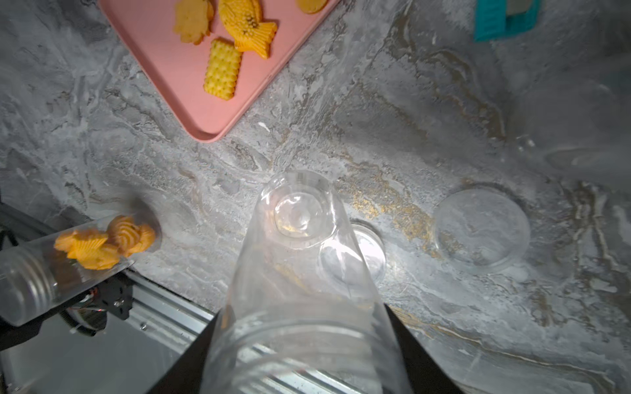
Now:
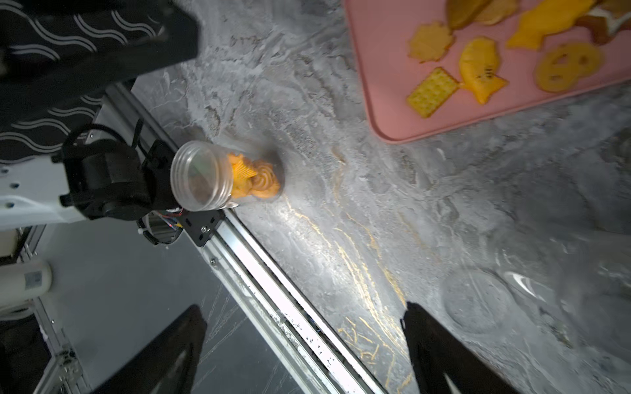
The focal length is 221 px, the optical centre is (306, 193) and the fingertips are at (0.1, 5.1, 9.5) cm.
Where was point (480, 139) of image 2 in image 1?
[287, 94]
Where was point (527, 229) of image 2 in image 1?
[364, 163]
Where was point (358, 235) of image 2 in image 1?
[238, 242]
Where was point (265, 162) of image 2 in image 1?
[124, 217]
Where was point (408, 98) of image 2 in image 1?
[205, 87]
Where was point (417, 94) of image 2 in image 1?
[209, 79]
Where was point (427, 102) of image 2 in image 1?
[221, 82]
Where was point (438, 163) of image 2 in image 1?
[266, 137]
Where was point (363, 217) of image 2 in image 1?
[234, 223]
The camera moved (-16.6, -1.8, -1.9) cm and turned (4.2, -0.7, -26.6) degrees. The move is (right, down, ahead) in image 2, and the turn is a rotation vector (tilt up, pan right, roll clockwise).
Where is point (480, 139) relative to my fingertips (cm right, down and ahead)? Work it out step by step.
Same point in image 1: (287, 94)
Lens distortion: small
Without the rotation = (287, 94) rotated by (-4.2, 0.7, 26.6) degrees = (331, 115)
Disparity in x = 331 - 480 = -149 px
Pixels from centre = 331 - 306 = 25 px
Depth = (focal length * move right - pixels from centre * move ahead) / disparity = (221 * (-16.6) - 25 * (-1.9)) / (-149) = (-3668.6 - (-47.5)) / (-149) = -3621.1 / (-149) = 24.3 cm
Right of the camera ≈ 19.3 cm
Down from the camera ≈ -5.5 cm
From the fingertips = (right, down, depth) - fingertips = (19.3, -5.5, 24.3) - (0.1, 5.1, 9.5) = (19.2, -10.6, 14.8) cm
Between the fingers? no
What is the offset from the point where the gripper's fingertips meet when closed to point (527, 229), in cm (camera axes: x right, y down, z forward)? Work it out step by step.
Same point in image 1: (364, 163)
Lens distortion: small
Without the rotation = (364, 163) rotated by (-4.2, 0.7, 26.6) degrees = (370, 208)
Disparity in x = 370 - 527 = -157 px
Pixels from centre = 370 - 306 = 64 px
Depth = (focal length * move right - pixels from centre * move ahead) / disparity = (221 * (-16.6) - 64 * (-1.9)) / (-157) = (-3668.6 - (-121.6)) / (-157) = -3547 / (-157) = 22.6 cm
Right of the camera ≈ 22.8 cm
Down from the camera ≈ 3.5 cm
From the fingertips = (right, down, depth) - fingertips = (22.8, 3.5, 22.6) - (0.1, 5.1, 9.5) = (22.7, -1.6, 13.1) cm
Between the fingers? no
